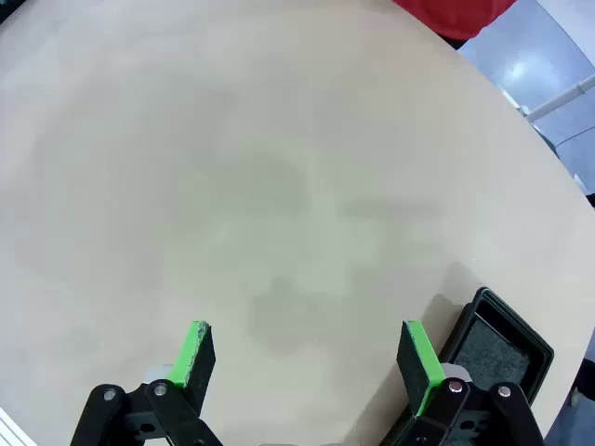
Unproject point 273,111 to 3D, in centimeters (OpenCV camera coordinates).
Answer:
(-2.1, -9.9, 26.9)

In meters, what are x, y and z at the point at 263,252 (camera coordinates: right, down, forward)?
(-0.026, 0.017, 0.251)

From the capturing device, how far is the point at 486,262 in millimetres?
283

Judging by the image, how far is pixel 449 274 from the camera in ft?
0.899

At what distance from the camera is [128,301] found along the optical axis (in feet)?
0.747

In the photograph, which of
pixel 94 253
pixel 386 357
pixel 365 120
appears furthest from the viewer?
pixel 365 120

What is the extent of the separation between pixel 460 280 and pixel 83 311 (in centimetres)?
32.0

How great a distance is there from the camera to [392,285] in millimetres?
264

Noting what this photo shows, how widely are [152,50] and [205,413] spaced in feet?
1.042

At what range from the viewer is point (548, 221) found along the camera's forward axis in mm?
306

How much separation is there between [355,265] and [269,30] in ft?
0.764

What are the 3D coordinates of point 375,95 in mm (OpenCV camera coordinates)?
(71, -125, 288)

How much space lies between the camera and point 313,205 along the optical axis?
262 millimetres

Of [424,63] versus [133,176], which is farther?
[424,63]

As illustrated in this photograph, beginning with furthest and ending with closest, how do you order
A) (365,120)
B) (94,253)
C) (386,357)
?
(365,120) → (386,357) → (94,253)

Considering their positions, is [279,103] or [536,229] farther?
[536,229]

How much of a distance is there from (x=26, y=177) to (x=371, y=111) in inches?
12.54

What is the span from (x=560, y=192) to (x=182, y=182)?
1.358 feet

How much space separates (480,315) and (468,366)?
47mm

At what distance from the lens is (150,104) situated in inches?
9.94

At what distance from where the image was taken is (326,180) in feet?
0.877

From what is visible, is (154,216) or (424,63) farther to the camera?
(424,63)

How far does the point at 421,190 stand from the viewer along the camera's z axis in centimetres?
28.1
